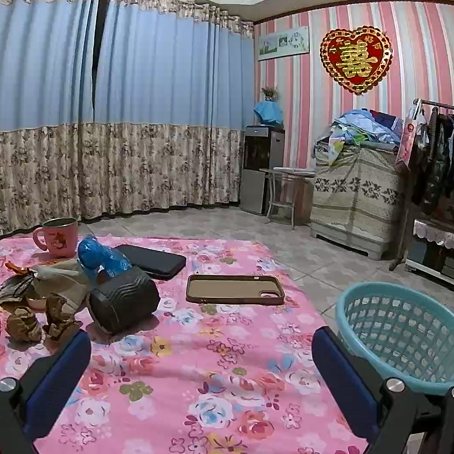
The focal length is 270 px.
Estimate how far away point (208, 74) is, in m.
2.553
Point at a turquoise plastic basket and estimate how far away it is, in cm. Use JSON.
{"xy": [395, 326], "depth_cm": 37.5}
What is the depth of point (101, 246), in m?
0.380
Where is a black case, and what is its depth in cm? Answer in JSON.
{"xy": [163, 265], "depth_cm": 46.3}
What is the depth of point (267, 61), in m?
2.669
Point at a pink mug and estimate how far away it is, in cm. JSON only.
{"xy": [60, 230], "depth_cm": 47.6}
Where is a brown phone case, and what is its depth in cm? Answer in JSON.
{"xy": [207, 289], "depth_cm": 41.4}
